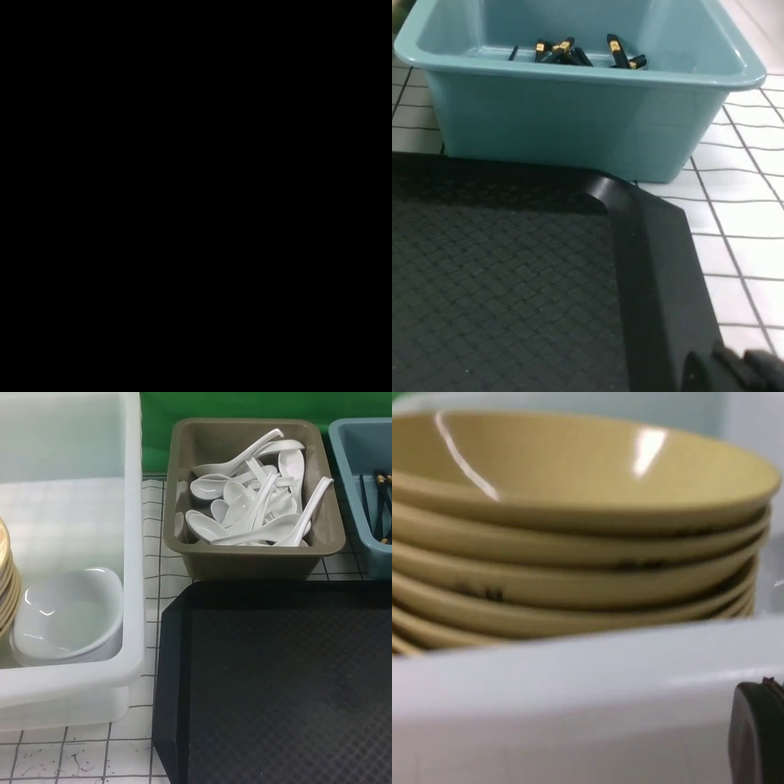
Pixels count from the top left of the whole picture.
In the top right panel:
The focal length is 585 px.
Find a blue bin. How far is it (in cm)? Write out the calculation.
Location: (581, 126)
Endpoints: (430, 90), (745, 90)
Apparent size = 745 − 430 = 315 px
True size ≈ 18.8 cm
Depth = focal length × true size / apparent size = 585 × 18.8 / 315 = 34.9 cm
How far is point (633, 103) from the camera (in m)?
0.36
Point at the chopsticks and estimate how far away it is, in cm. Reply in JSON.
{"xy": [574, 54], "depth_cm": 54.9}
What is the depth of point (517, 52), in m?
0.60
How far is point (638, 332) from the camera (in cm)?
28.8
